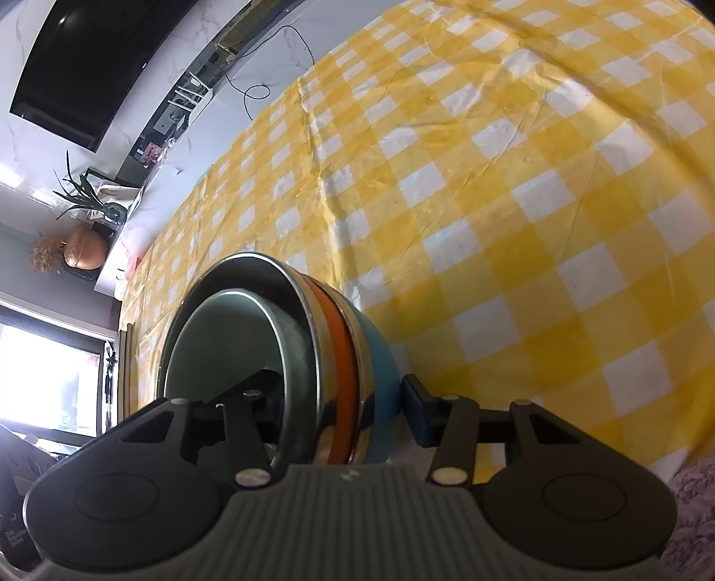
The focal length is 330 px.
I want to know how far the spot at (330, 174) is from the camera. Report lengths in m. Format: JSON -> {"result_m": 0.268}
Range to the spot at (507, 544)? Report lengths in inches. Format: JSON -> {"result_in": 1.5}
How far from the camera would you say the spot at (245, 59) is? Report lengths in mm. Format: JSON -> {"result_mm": 1074}
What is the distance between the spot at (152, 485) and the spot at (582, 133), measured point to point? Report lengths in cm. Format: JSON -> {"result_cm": 23.5}
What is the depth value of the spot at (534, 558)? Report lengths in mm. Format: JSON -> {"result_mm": 33}
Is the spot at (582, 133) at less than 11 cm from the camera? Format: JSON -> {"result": false}
